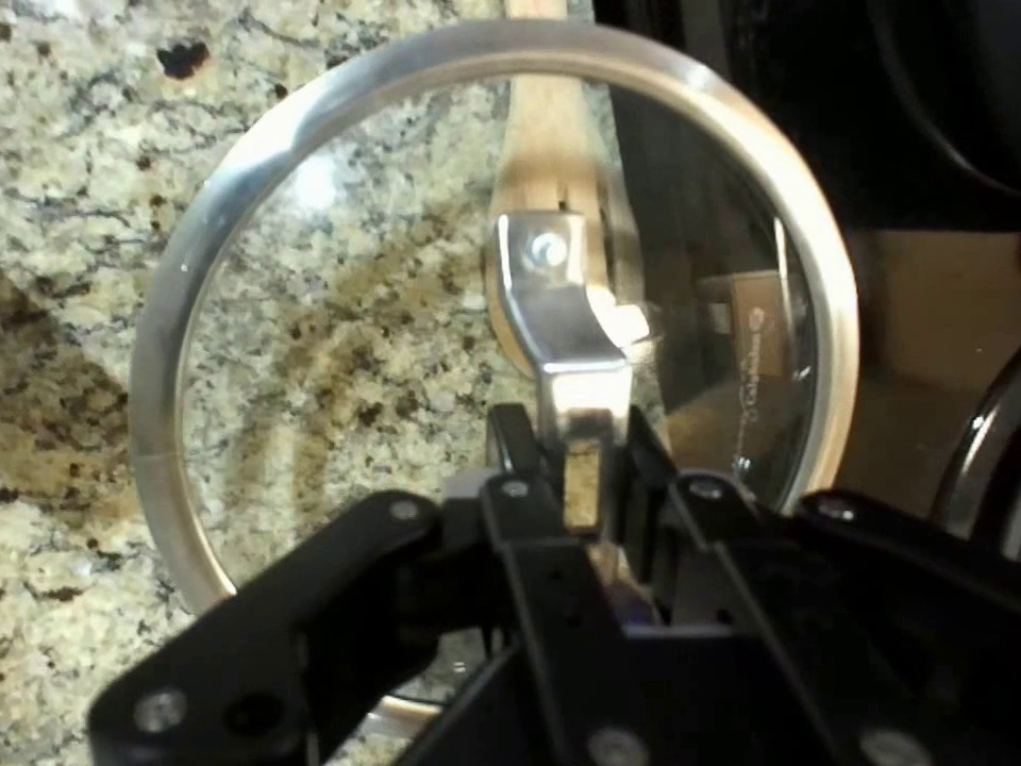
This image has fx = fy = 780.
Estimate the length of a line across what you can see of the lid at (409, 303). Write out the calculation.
Actual span ≈ 16.5 cm
Edges: (136, 350), (836, 230)
Span in pixels = √((836 − 136)² + (350 − 230)²) = 710 px
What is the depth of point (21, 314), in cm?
23.6
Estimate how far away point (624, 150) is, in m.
0.26
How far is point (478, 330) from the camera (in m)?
0.27
